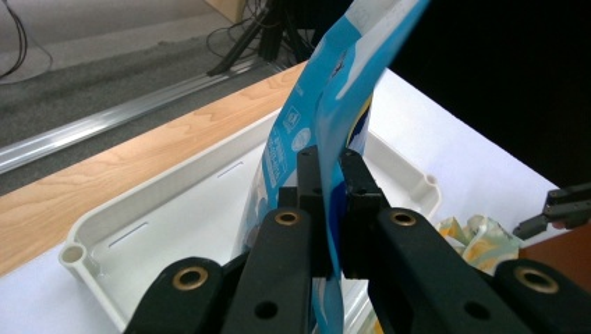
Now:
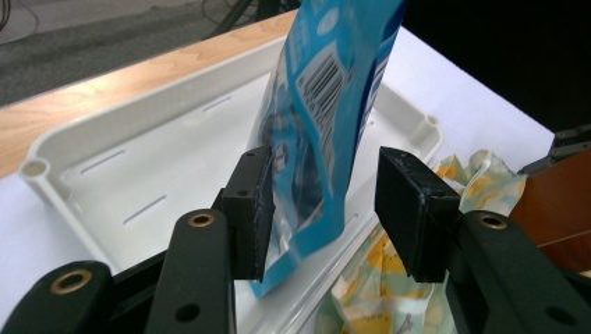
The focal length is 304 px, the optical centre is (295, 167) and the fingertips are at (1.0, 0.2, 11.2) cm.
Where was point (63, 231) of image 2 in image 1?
[93, 307]
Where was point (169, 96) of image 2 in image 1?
[188, 170]
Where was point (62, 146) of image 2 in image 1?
[94, 226]
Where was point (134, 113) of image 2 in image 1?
[157, 188]
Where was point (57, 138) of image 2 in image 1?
[91, 221]
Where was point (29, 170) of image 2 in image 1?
[69, 256]
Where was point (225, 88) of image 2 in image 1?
[237, 154]
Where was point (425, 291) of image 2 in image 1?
out of view
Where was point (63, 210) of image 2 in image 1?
[94, 287]
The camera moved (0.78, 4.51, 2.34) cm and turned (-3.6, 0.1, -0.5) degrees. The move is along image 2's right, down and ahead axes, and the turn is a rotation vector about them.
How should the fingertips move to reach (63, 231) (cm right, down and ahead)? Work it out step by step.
Same point in image 1: (93, 307)
Lens distortion: small
Corrected for the turn = (93, 307) rotated by (3.6, -0.1, 0.5) degrees = (96, 283)
Disparity in y = 283 - 231 = 52 px
Pixels from centre = 283 - 167 = 116 px
Depth = (focal length * move down - pixels from centre * move ahead) / disparity = (304 * 4.51 - 116 * 2.34) / 52 = (1371.04 - 271.44) / 52 = 1099.6 / 52 = 21.1 cm
Right of the camera ≈ -16.3 cm
Down from the camera ≈ 4.6 cm
From the fingertips = (right, down, depth) - fingertips = (-16.3, 4.6, 21.1) - (1.0, 0.2, 11.2) = (-17.3, 4.4, 9.9) cm
Would closing now pinch that exact spot? no
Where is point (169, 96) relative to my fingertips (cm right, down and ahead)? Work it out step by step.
Same point in image 1: (188, 170)
Lens distortion: small
Corrected for the turn = (188, 170) rotated by (3.6, -0.1, 0.5) degrees = (187, 150)
Disparity in y = 150 - 96 = 54 px
Pixels from centre = 150 - 167 = -17 px
Depth = (focal length * move down - pixels from centre * move ahead) / disparity = (304 * 4.51 - (-17) * 2.34) / 54 = (1371.04 - (-39.78)) / 54 = 1410.82 / 54 = 26.1 cm
Right of the camera = (x - centre x) * depth / focal length = (169 - 295) * 26.1 / 304 = -10.8 cm
Down from the camera = (y - centre y) * depth / focal length = (96 - 167) * 26.1 / 304 = -6.1 cm
From the fingertips = (right, down, depth) - fingertips = (-10.8, -6.1, 26.1) - (1.0, 0.2, 11.2) = (-11.8, -6.3, 14.9) cm
Would closing now pinch that exact spot? no
